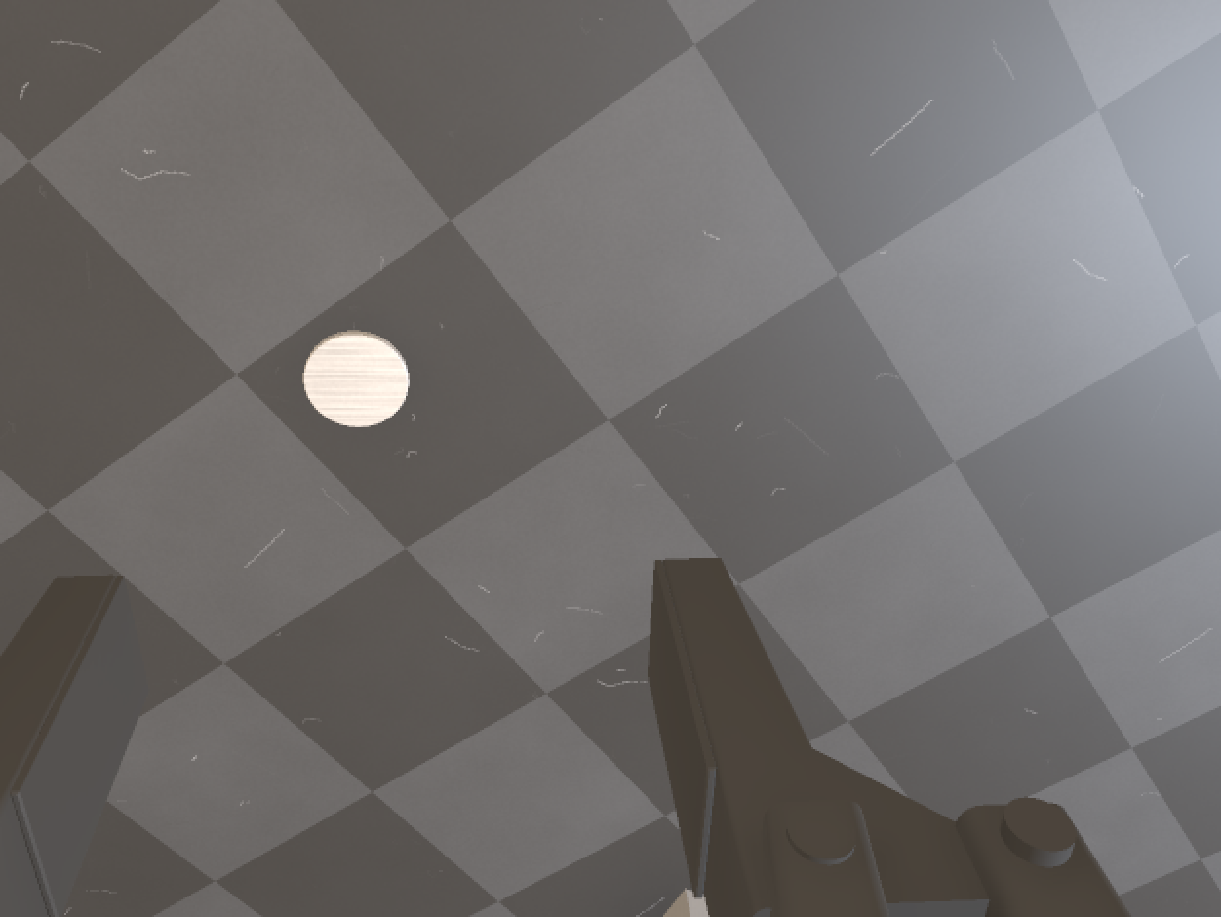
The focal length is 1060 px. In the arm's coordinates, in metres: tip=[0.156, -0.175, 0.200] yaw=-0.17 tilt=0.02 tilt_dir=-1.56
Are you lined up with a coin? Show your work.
Coin: pixel (355, 379)
Spot straight below the gripper: (430, 264)
Offset right in the picture ≈ -0.016 m
Offset up in the picture ≈ -0.022 m
Picture right, in the arm's axes = (cos(yaw), sin(yaw)) = (cos(-0.17), sin(-0.17)) = (0.986, -0.169)
Picture up, in the arm's axes = (-sin(yaw), cos(yaw)) = (0.169, 0.986)
Move = offset right × picture right + offset up × picture up = -0.016 × (0.986, -0.169) + (-0.022) × (0.169, 0.986) = (-0.019, -0.019) m
Target = tip + move = (0.156, -0.175) + (-0.019, -0.019) = (0.137, -0.194) m
Length of the move = √((-0.019)² + (-0.019)²) = 0.027 m
Lined up (within 0.02 m)? 0.027 ≥ 0.02, so no
